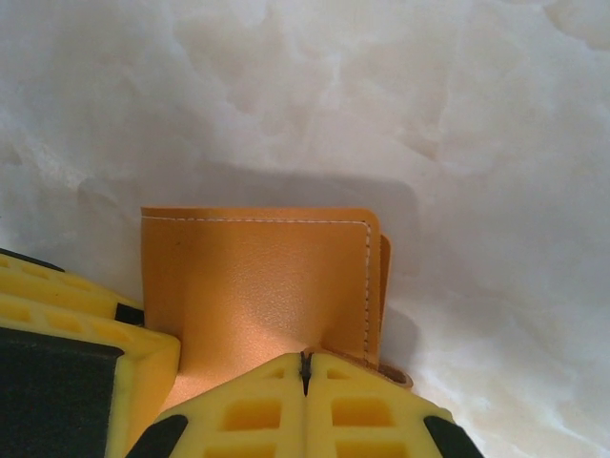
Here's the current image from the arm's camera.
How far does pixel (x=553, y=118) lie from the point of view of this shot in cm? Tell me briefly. That's 9.7 cm.
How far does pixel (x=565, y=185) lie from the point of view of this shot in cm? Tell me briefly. That's 9.9 cm.
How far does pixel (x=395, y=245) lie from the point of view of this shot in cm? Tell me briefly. That's 11.2 cm.
